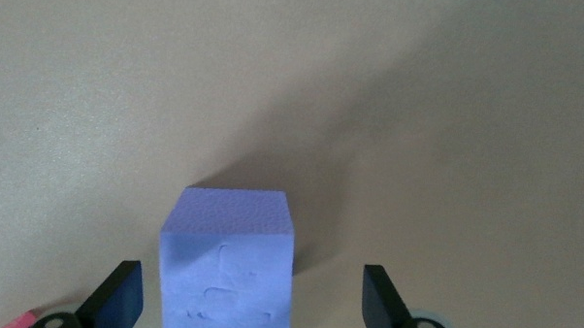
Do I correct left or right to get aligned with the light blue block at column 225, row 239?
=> Relative to my fingers, the light blue block at column 225, row 239 is on my left.
